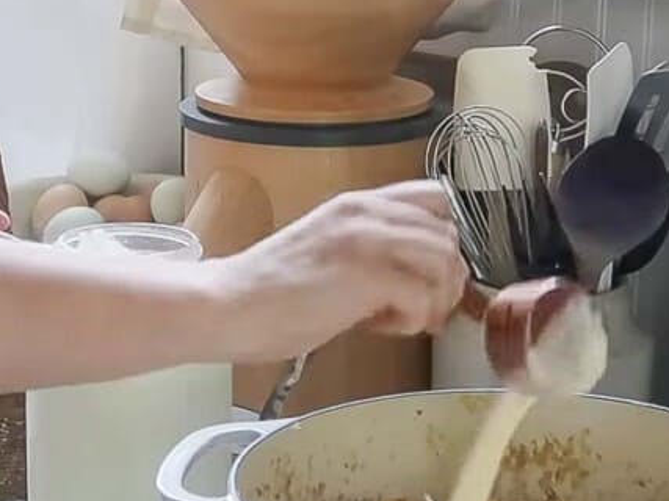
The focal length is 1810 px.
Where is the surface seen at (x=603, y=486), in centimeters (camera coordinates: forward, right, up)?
(98, 14, -13)

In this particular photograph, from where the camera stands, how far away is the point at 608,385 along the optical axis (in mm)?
1129

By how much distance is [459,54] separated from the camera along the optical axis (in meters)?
1.31

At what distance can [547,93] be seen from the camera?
1.15 meters

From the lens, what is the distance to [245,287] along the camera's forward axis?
64 centimetres

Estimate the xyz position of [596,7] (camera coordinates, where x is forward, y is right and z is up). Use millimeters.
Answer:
(1218, 173, 162)

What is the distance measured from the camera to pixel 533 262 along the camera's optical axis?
1.06 metres

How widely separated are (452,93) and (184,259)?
35 centimetres

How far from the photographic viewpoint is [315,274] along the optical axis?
0.65 meters

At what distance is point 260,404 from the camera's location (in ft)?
4.06

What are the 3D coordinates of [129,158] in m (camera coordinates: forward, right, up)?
(1.55, -0.18, 0.08)

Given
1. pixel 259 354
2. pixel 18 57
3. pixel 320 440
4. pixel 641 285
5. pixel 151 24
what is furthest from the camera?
pixel 18 57

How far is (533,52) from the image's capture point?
1147mm

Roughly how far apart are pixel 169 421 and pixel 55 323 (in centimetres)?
39

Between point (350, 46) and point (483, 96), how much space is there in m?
0.09

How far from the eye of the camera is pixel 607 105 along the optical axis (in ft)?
3.49

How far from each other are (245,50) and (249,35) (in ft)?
0.06

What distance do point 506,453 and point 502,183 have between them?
181 mm

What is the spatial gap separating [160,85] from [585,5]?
0.44m

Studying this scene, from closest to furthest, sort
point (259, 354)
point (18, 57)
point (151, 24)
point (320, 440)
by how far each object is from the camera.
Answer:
point (259, 354), point (320, 440), point (151, 24), point (18, 57)

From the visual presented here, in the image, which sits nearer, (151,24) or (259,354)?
(259,354)

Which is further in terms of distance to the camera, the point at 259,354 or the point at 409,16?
the point at 409,16

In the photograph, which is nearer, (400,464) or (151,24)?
(400,464)
